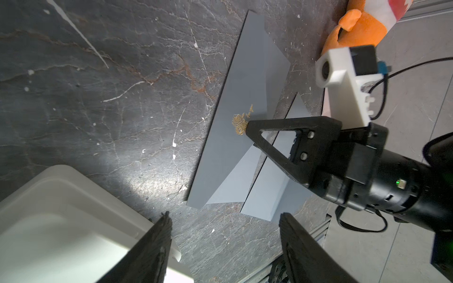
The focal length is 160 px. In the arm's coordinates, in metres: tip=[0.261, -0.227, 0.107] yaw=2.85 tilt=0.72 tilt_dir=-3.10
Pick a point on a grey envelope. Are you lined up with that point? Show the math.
Grey envelope: at (228, 147)
Where the gripper would land if lowered vertically: (169, 169)
Error right in the picture ≈ 0.078 m
Error up in the picture ≈ 0.007 m
Picture right, in the arm's axes = (cos(yaw), sin(yaw)) = (cos(2.85), sin(2.85)) = (-0.958, 0.287)
Picture up, in the arm's axes = (-sin(yaw), cos(yaw)) = (-0.287, -0.958)
Move = error right · picture right + error up · picture up = 0.078 · (-0.958, 0.287) + 0.007 · (-0.287, -0.958) = (-0.077, 0.016) m
Goal = tip + move = (0.261, -0.227) + (-0.077, 0.016) = (0.184, -0.211) m
Length of the move = √((-0.077)² + 0.016²) = 0.079 m
Lined up (within 0.02 m)? 0.079 ≥ 0.02, so no
